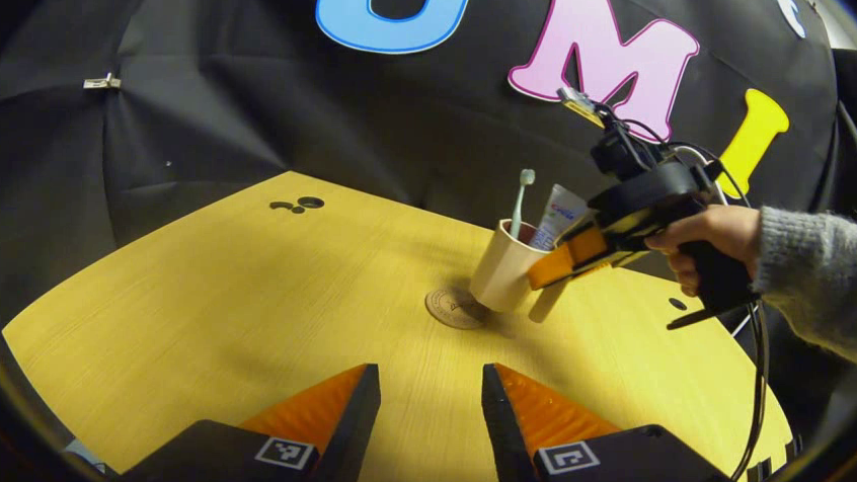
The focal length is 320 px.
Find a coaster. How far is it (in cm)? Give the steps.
Location: (454, 307)
Opposite edges: (424, 300), (485, 315)
Span in pixels = √((485 - 424)² + (315 - 300)²) = 63 px
Physical span ≈ 8.9 cm
Distance from the camera = focal length · physical span / span in pixels = 320 · 8.9 / 63 = 45.2 cm
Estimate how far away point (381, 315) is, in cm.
37.8
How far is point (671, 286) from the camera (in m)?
0.722
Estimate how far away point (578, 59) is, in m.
0.473
